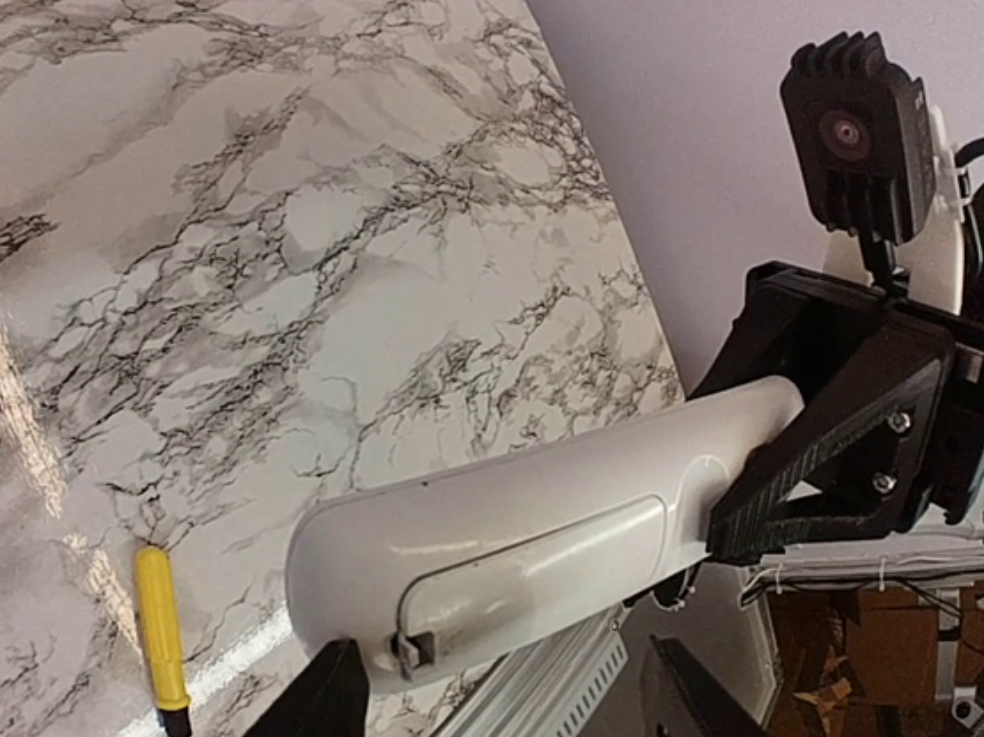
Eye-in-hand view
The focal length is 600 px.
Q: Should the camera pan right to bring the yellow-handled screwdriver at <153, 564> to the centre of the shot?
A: No
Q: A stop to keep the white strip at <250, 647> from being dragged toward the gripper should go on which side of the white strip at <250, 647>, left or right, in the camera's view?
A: Right
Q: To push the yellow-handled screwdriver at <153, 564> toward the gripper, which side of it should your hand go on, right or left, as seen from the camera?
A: Left
